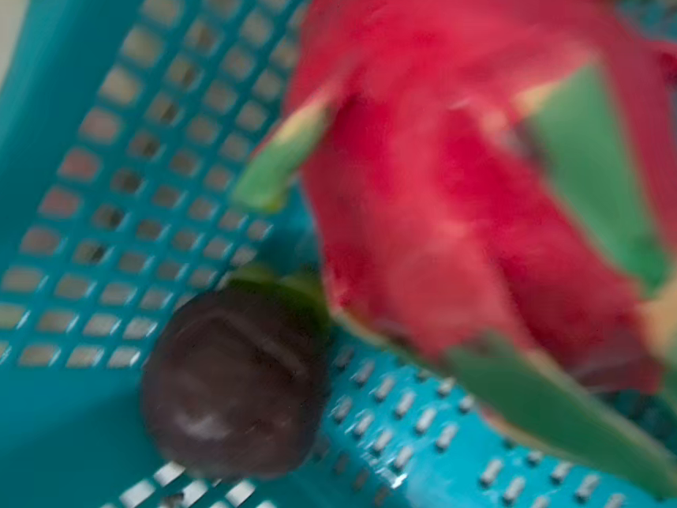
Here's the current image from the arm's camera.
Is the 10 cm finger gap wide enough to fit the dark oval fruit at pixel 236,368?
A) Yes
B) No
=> A
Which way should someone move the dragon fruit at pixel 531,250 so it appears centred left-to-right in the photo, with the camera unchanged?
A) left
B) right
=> A
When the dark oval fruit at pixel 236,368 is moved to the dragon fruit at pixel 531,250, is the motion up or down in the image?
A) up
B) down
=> A
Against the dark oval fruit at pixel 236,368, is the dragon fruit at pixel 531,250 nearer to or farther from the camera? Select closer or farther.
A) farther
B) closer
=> B
